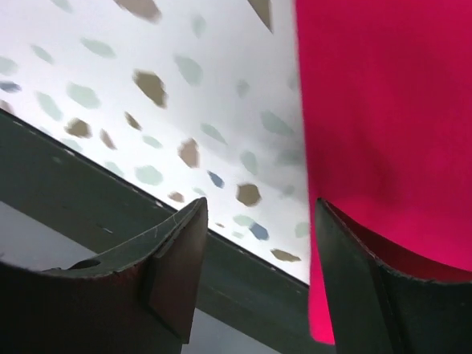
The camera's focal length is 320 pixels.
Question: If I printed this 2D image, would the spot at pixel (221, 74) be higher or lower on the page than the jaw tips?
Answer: In the 2D image, the spot at pixel (221, 74) appears higher than the jaw tips.

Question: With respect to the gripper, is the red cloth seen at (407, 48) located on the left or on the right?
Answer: Easy: right.

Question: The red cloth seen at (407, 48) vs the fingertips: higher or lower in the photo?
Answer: In the photo, the red cloth seen at (407, 48) appears higher than the fingertips.

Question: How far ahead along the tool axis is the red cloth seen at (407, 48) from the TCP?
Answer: 0.021 meters or so.

